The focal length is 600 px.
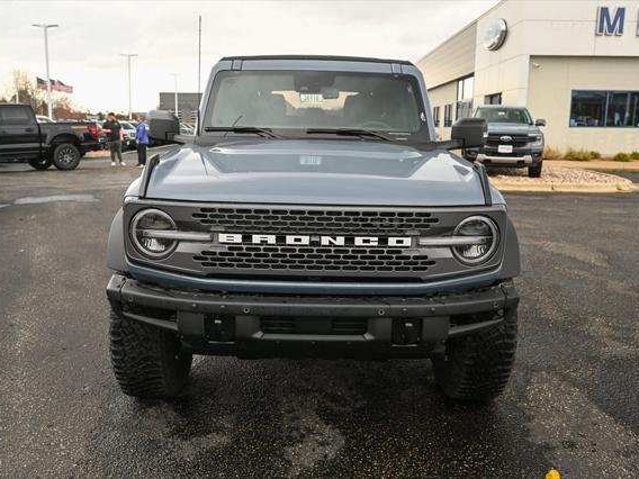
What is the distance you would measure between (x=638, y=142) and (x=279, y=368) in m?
25.0

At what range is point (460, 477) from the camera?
2.64 m

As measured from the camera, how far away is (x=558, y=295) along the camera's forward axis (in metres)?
5.53

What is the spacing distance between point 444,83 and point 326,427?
135 ft

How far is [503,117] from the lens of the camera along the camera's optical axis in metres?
16.8

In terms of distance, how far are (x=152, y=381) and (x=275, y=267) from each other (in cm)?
101

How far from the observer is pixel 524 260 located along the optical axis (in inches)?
271

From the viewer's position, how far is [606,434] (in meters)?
3.01

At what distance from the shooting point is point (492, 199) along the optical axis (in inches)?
108

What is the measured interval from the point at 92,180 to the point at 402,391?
13959 mm

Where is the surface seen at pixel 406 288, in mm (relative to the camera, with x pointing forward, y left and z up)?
(2612, -379, -213)

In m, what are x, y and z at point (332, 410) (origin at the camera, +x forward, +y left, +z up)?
(3.25, -0.07, -0.93)

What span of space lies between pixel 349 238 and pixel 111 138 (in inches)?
764

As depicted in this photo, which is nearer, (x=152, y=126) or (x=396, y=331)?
(x=396, y=331)

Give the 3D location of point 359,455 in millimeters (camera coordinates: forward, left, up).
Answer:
(2803, -186, -1010)

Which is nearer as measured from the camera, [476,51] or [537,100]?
[537,100]

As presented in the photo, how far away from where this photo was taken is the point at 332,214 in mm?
2563

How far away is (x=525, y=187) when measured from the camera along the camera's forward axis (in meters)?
14.4

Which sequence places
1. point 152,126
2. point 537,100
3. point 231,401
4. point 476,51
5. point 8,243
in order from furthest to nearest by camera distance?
1. point 476,51
2. point 537,100
3. point 8,243
4. point 152,126
5. point 231,401

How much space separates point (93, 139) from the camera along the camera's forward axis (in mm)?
19892

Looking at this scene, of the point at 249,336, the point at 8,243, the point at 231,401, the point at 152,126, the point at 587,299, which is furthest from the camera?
the point at 8,243

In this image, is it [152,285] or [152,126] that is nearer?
[152,285]

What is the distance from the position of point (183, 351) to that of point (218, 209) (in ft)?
2.46
